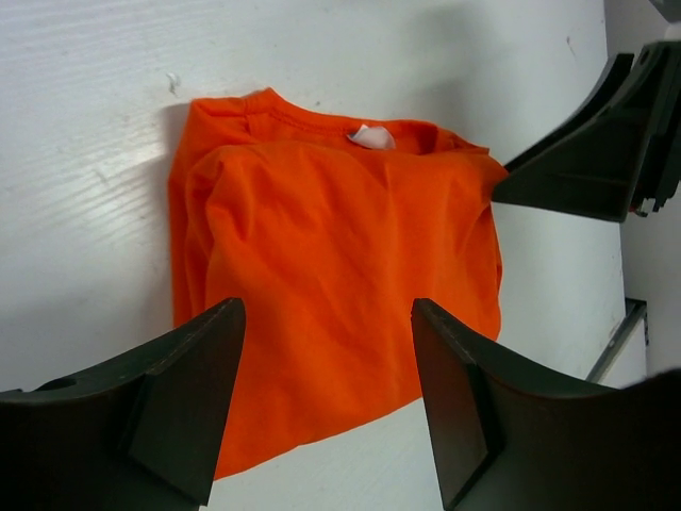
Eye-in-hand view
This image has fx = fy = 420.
If I'm looking through this camera, how far away is the orange cloth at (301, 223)? Use metres. Answer in a sentence. In camera coordinates, the orange cloth has a depth of 0.203 m.
How far ahead of the fingertips is the small white tag, measured along the gripper's pointing direction? Use metres. Answer in a sentence. Only counting the approach direction, the small white tag is forward of the fingertip plane by 0.148 m.
With respect to the gripper, is the small white tag located on the left or on the right? Answer in a sentence. To grasp the small white tag, the jaws have to slide right.
